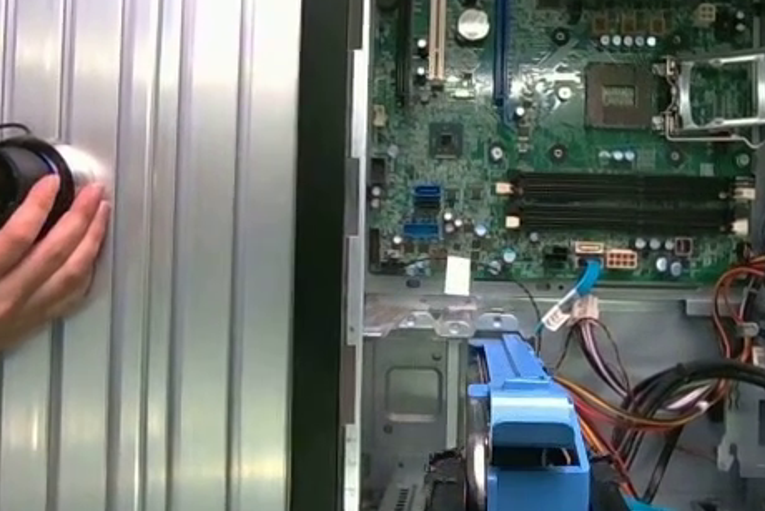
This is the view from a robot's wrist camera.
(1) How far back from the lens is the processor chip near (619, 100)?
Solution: Roughly 41.8 centimetres.
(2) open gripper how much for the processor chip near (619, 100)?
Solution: The processor chip near (619, 100): about 4.2 centimetres.
